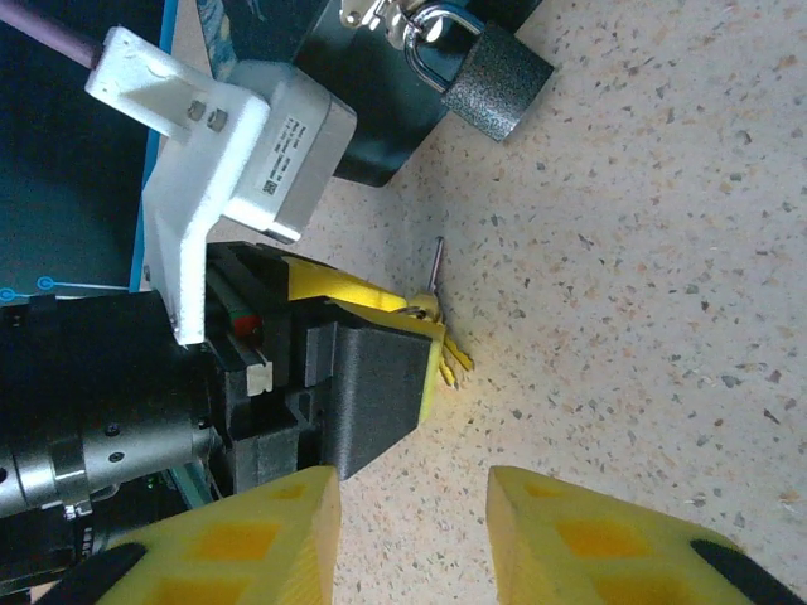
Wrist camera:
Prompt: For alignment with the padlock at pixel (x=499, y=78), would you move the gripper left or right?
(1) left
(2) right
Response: (2) right

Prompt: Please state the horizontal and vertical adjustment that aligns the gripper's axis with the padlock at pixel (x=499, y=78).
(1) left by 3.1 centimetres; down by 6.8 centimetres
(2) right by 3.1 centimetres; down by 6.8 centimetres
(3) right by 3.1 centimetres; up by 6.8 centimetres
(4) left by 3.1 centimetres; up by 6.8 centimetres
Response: (3) right by 3.1 centimetres; up by 6.8 centimetres

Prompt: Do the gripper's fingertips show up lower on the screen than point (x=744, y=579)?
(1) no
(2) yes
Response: (1) no

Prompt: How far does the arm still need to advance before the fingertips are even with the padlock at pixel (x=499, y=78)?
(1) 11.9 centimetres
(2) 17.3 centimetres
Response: (1) 11.9 centimetres

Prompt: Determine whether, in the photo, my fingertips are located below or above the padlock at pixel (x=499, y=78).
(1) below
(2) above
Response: (1) below

